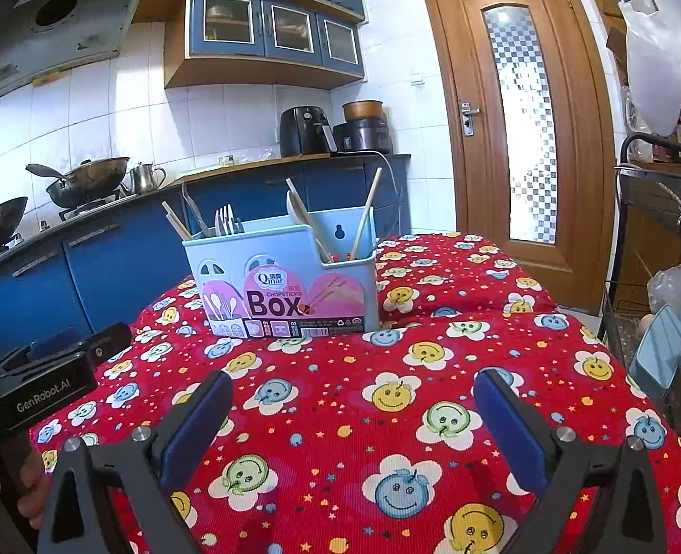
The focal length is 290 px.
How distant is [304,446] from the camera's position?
0.151 m

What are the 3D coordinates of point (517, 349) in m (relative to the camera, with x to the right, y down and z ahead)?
(0.141, 0.057, 0.198)

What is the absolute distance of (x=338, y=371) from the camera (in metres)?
0.215

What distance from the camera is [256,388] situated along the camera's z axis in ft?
0.684

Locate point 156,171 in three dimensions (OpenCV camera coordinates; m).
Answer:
(-0.762, -0.444, 0.981)

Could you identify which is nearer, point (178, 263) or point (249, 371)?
point (249, 371)

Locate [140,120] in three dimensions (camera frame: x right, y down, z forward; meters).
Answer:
(-0.881, -0.691, 0.925)

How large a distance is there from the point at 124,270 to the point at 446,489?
82.8cm

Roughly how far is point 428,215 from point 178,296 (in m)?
1.458

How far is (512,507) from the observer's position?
3.39 inches

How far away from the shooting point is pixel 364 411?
0.565 feet

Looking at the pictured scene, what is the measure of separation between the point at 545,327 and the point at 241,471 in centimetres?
26.3

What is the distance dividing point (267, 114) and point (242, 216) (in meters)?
0.869

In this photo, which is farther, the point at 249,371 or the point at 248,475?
the point at 249,371

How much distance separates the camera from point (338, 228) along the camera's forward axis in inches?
11.62

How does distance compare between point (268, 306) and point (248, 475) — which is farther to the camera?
point (268, 306)

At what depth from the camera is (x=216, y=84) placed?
1.138 meters

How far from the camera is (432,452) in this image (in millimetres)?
131

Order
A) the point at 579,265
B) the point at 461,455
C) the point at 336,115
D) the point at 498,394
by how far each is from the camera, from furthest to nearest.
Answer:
the point at 336,115
the point at 579,265
the point at 461,455
the point at 498,394

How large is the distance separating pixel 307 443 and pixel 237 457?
0.045 meters

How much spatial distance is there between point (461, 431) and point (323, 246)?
0.717ft

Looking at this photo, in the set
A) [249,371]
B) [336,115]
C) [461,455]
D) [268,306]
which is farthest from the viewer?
[336,115]

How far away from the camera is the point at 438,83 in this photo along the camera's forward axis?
4.086 ft
